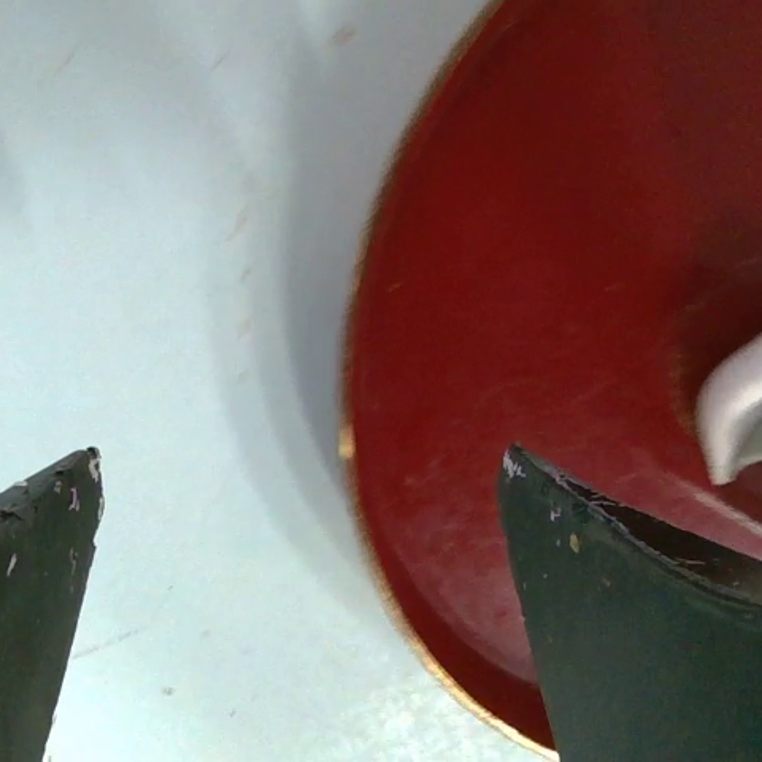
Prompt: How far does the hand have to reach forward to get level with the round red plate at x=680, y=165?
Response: 0.103 meters

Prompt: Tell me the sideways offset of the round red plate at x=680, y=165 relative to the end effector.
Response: Right 0.117 meters

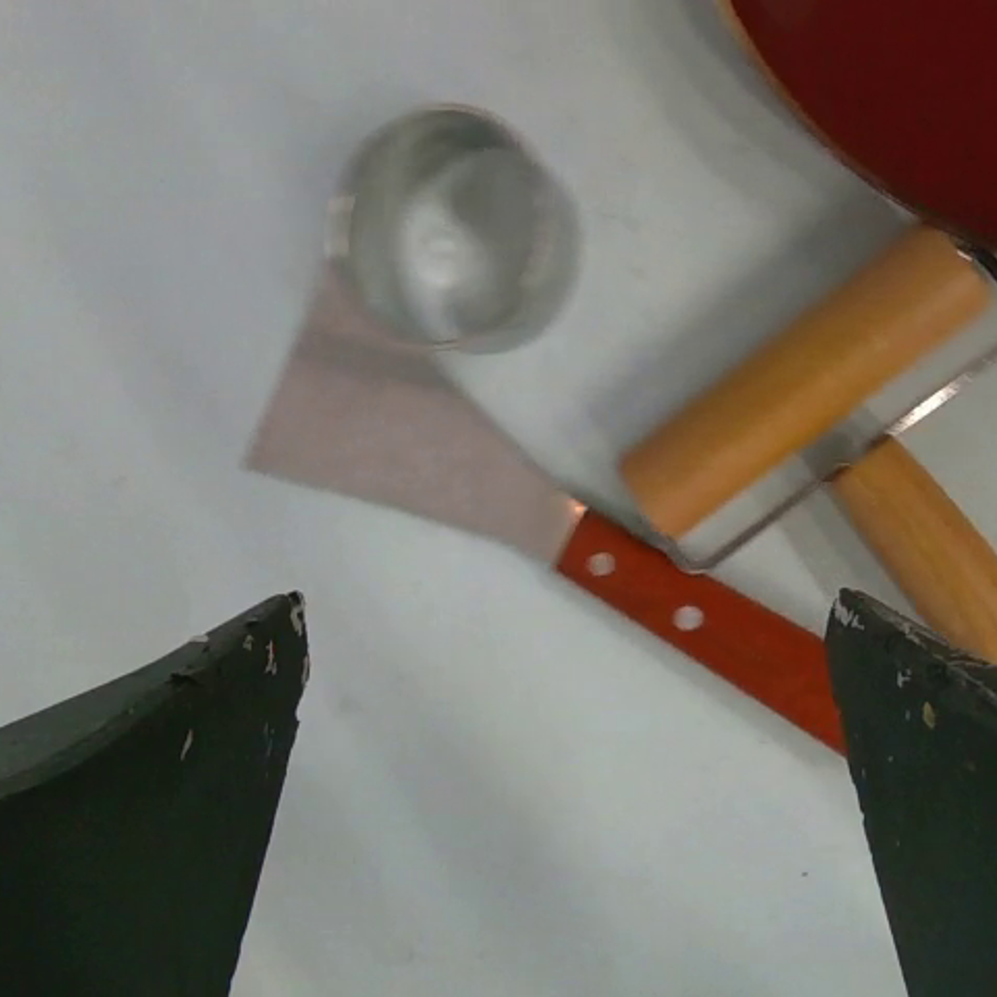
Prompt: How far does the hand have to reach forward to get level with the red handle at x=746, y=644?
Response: 0.051 meters

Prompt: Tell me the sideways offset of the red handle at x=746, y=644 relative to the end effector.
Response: Right 0.051 meters

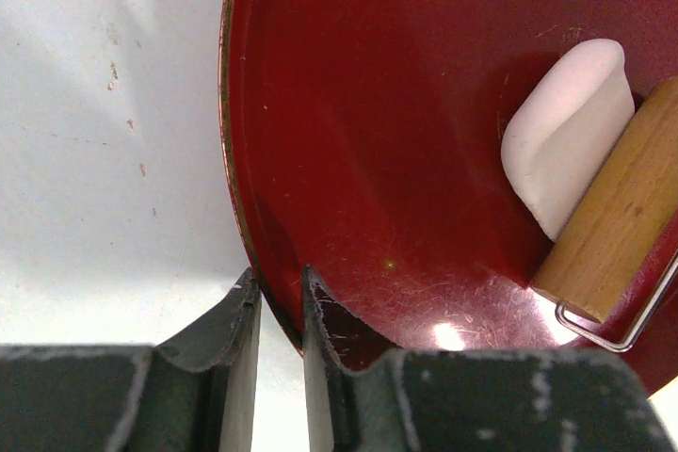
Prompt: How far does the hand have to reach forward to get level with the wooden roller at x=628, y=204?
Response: 0.029 meters

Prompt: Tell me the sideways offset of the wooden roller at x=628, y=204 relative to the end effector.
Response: Right 0.140 meters

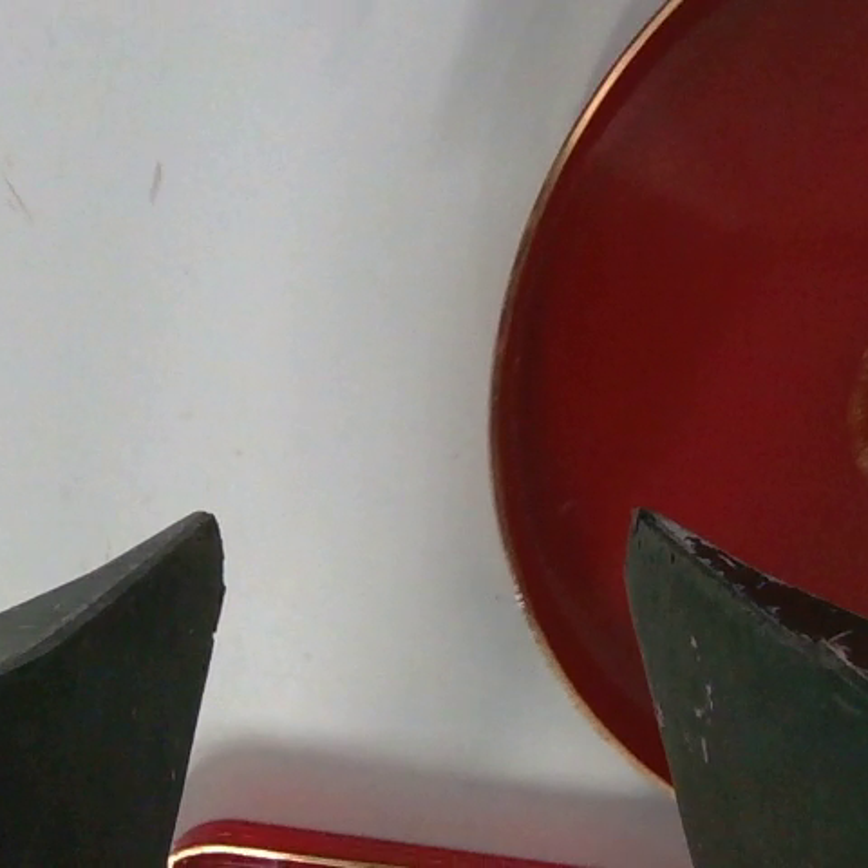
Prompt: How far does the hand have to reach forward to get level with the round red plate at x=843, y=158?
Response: 0.116 meters

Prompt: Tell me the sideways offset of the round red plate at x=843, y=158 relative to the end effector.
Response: Right 0.117 meters

